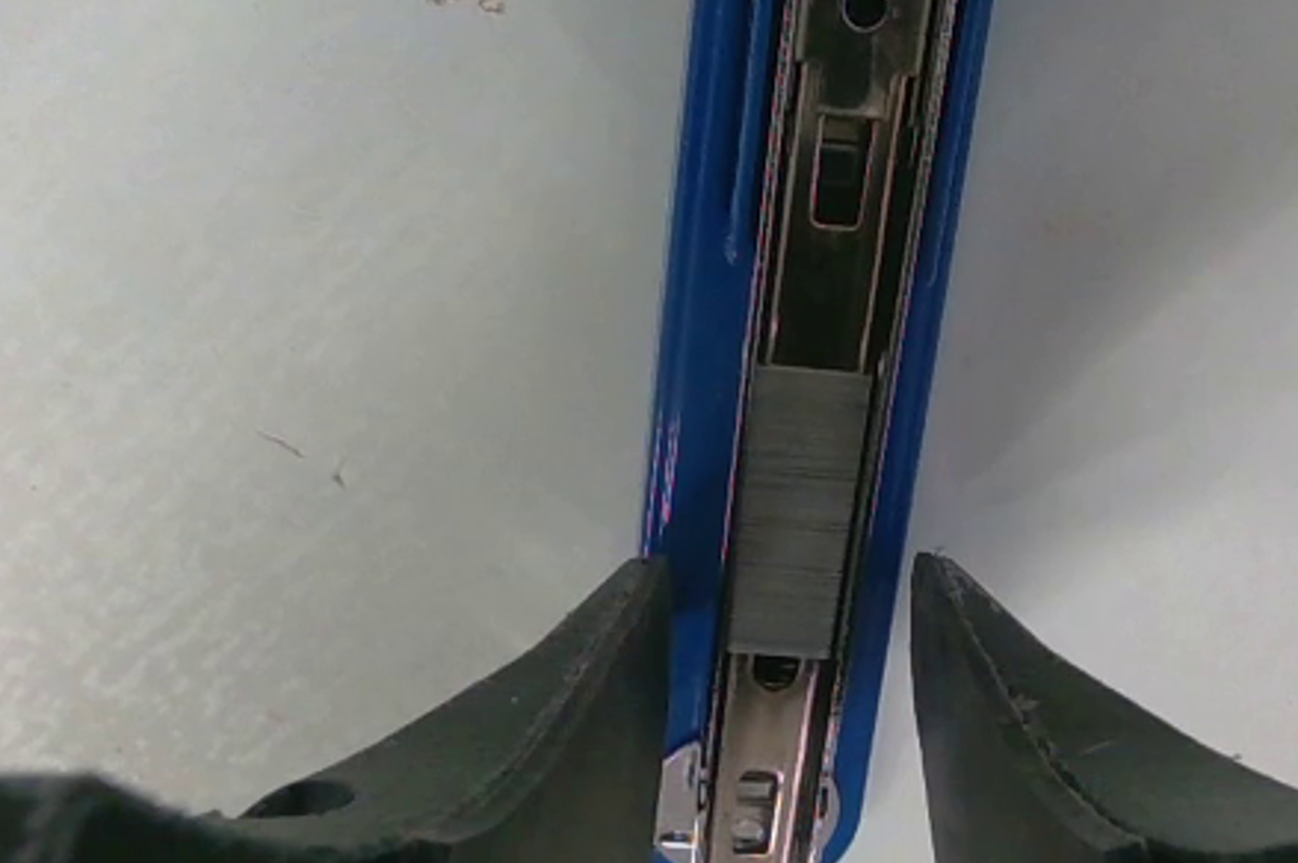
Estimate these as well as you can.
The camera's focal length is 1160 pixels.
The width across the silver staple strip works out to 13 millimetres.
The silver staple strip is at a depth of 129 millimetres.
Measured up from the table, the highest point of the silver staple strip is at 26 millimetres.
